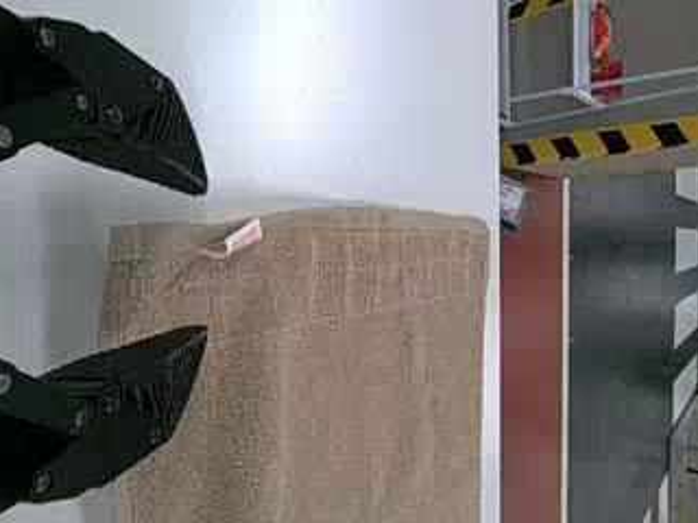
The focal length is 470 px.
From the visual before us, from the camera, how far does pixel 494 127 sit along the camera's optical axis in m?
0.448

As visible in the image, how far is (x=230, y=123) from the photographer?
0.875 feet

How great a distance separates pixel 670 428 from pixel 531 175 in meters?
4.739

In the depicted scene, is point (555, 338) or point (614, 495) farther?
point (614, 495)

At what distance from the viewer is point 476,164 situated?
43.1cm

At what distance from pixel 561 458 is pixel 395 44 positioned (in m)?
3.144

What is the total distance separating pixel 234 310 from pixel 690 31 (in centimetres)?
202.4

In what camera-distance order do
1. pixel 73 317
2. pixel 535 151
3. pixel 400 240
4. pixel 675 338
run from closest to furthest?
pixel 73 317 < pixel 400 240 < pixel 535 151 < pixel 675 338

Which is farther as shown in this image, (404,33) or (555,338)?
(555,338)

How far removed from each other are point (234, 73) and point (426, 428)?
0.293 metres

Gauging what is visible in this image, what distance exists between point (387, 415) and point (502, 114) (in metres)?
1.940

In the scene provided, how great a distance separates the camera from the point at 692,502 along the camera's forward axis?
6.190m

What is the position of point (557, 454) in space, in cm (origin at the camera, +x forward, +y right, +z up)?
(282.6, 127.9, -118.6)

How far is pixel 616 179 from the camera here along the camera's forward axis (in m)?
3.634

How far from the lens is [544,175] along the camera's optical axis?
259.7cm

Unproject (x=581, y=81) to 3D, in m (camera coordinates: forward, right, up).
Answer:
(1.552, 0.788, 0.611)

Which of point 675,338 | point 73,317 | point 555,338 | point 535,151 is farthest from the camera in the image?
point 675,338

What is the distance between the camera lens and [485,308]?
44.1 centimetres

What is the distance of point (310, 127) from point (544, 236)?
8.419ft

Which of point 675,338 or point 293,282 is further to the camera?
point 675,338

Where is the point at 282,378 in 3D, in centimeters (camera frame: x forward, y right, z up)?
(26.9, -3.7, -6.6)

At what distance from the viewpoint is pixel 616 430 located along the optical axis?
3.762m

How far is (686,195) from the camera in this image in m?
5.963
